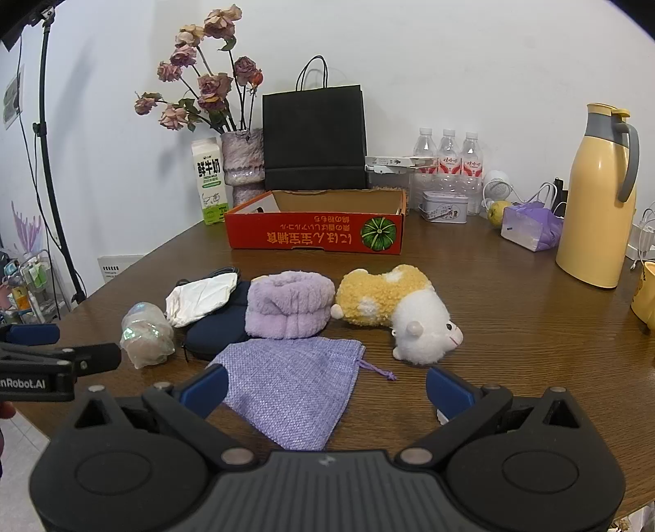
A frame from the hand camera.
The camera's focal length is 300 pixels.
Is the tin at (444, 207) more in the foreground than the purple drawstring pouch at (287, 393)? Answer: no
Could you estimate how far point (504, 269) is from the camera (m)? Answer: 0.443 metres
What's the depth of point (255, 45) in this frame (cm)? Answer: 63.7 centimetres
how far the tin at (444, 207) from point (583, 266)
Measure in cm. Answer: 35.5 centimetres
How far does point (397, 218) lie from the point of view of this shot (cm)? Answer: 46.9 centimetres
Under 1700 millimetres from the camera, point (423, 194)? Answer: yes
